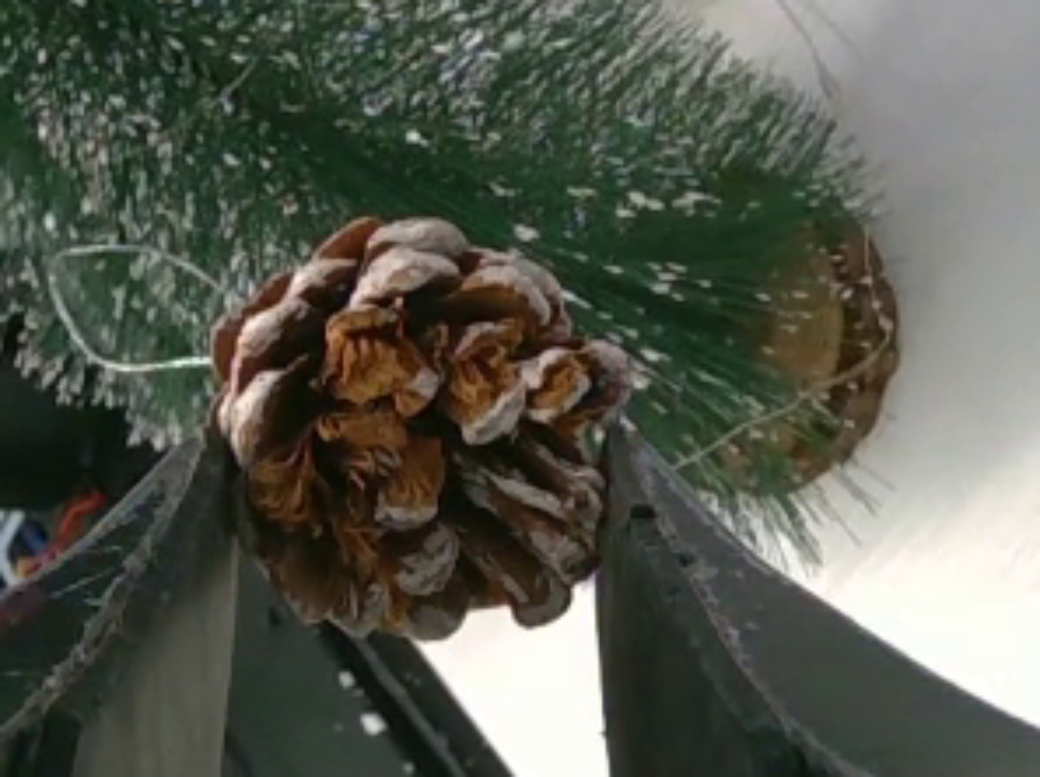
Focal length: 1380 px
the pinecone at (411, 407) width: 3.7cm
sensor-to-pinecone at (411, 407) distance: 13.3cm
